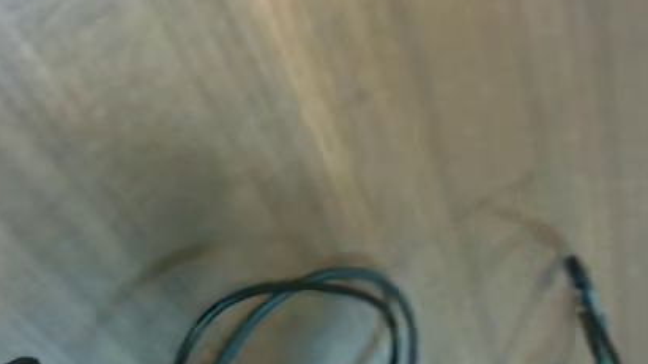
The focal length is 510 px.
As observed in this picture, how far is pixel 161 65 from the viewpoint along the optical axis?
0.468 feet

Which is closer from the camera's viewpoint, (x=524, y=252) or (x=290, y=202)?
(x=290, y=202)

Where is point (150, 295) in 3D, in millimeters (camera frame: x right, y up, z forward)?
(-56, -37, 161)

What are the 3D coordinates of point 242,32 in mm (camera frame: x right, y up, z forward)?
(-24, 44, 152)

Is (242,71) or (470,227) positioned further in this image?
(470,227)

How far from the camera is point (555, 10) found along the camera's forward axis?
216mm

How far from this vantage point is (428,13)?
184 mm

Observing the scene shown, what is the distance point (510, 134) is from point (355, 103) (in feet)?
0.27

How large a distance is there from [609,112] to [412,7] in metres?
0.14

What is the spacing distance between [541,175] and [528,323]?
0.09 m

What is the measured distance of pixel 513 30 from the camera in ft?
0.68

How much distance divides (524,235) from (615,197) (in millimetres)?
71

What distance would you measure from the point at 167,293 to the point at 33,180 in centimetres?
5.5

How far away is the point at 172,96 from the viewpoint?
0.15m

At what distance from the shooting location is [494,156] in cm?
22.5

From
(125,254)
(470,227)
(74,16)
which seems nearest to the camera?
(74,16)

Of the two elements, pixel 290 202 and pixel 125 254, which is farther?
pixel 290 202

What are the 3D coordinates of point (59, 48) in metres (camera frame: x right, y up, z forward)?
(-0.067, 0.034, 0.128)

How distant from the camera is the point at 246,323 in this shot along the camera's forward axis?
184 mm

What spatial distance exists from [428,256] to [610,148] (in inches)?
4.80

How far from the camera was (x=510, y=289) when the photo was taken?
26.2 cm

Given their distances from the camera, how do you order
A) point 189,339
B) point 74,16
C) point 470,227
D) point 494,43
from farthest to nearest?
point 470,227 > point 494,43 > point 189,339 > point 74,16

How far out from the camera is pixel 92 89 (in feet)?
0.44
